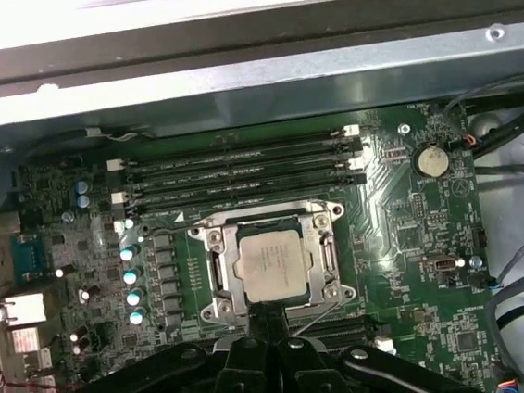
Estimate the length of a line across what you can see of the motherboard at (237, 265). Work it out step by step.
Real span: about 30.2 cm
Edges: (17, 284), (485, 244)
Span in the image = sqrt((485 - 17)^2 + (284 - 244)^2) = 470 px
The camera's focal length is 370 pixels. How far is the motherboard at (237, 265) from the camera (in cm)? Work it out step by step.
Distance from the camera = focal length * real span / span in the image = 370 * 30.2 / 470 = 23.8 cm
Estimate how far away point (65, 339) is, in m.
0.240
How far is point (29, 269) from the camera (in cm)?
23.3
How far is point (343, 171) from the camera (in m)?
0.238
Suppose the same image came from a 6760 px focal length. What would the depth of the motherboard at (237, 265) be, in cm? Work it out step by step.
Distance from the camera = focal length * real span / span in the image = 6760 * 30.2 / 470 = 434.4 cm
